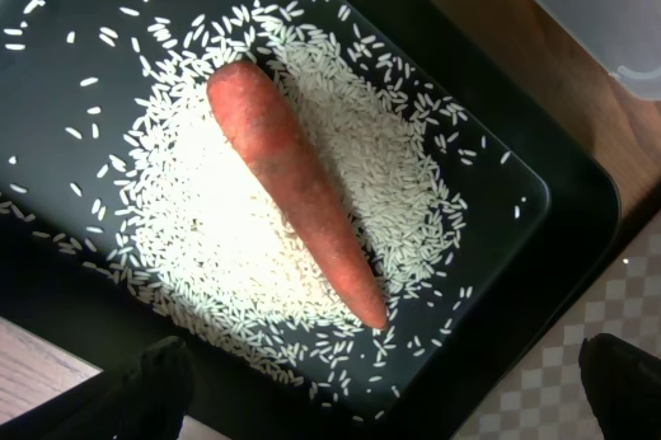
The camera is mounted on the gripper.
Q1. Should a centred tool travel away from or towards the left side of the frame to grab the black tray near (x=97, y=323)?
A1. towards

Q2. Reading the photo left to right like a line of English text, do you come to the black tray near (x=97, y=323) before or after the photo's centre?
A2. before

